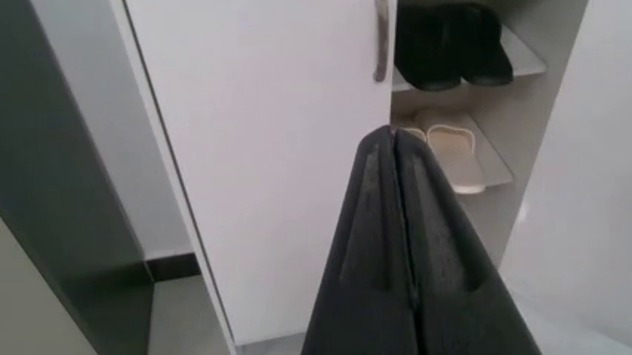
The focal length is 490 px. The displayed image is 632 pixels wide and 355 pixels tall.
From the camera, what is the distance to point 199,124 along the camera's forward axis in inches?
19.91

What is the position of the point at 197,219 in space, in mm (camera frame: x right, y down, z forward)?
(-140, 50, 594)

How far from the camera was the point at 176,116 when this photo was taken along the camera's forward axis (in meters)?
0.493

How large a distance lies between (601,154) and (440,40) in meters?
0.249

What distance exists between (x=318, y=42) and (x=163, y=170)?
0.496 meters

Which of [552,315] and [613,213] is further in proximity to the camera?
[552,315]

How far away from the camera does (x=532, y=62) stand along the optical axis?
1.989 feet

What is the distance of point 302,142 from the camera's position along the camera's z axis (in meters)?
0.545

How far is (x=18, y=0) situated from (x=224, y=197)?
359 millimetres

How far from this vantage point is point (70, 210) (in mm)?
704

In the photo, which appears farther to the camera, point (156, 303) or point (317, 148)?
point (156, 303)

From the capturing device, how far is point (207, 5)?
1.393 feet

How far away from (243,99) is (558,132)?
0.389 metres

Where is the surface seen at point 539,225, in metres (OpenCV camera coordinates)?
(0.330, 0.071, 0.700)

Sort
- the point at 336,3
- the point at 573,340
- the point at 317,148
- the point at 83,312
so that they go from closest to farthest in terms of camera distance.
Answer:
the point at 336,3 → the point at 317,148 → the point at 83,312 → the point at 573,340

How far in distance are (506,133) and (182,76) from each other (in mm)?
490

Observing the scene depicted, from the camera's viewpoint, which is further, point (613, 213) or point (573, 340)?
point (573, 340)

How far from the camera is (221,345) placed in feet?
3.159

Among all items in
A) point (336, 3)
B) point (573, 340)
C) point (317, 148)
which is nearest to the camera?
point (336, 3)

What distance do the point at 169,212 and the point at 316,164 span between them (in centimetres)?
46.6

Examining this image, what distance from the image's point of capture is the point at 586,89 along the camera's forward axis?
1.776 feet

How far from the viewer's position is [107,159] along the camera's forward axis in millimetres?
837

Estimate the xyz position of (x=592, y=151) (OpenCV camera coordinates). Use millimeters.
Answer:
(346, -32, 586)
